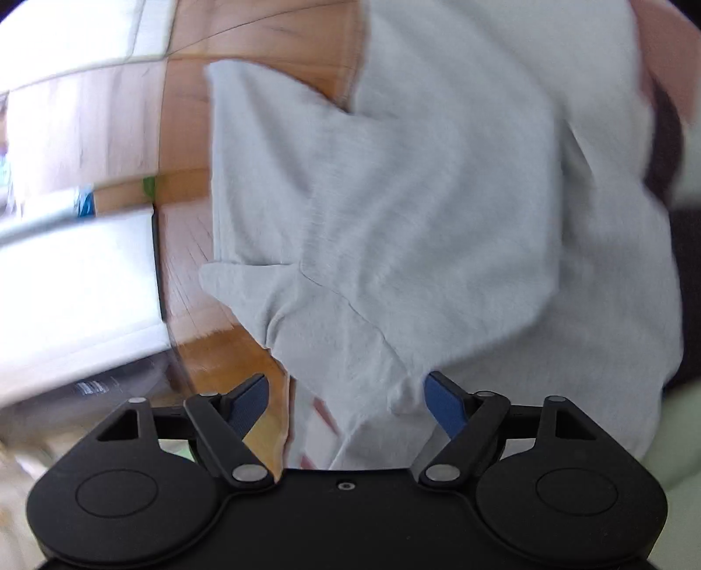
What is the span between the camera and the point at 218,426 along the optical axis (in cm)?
7.2

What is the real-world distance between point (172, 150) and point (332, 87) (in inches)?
28.25

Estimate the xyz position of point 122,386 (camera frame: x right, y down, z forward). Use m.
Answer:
(-1.422, 0.539, 1.681)

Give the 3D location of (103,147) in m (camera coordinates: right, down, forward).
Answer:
(-0.828, -0.533, 0.790)

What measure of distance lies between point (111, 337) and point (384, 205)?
5.502 feet

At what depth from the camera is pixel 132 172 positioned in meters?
0.916

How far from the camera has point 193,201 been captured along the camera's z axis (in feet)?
1.953

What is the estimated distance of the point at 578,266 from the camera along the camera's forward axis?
0.118 m

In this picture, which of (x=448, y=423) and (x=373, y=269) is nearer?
(x=448, y=423)

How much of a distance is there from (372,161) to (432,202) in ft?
0.176

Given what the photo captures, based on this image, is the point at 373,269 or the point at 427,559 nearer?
the point at 427,559

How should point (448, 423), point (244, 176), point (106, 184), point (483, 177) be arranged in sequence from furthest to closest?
point (106, 184)
point (244, 176)
point (483, 177)
point (448, 423)

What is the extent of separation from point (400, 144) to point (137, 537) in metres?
0.207

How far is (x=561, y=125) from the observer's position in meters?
0.103

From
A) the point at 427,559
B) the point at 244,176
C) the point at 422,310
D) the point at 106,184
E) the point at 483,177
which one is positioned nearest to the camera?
the point at 427,559

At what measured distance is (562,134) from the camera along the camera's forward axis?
4.13 inches

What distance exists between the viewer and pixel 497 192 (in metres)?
0.140

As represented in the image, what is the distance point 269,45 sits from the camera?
0.255 metres

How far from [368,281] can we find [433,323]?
0.194ft

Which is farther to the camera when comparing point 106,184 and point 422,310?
point 106,184

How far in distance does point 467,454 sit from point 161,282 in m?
1.520

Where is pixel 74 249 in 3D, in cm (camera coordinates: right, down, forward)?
(-108.7, -21.3, 96.3)

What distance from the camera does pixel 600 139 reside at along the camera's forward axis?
0.299 feet
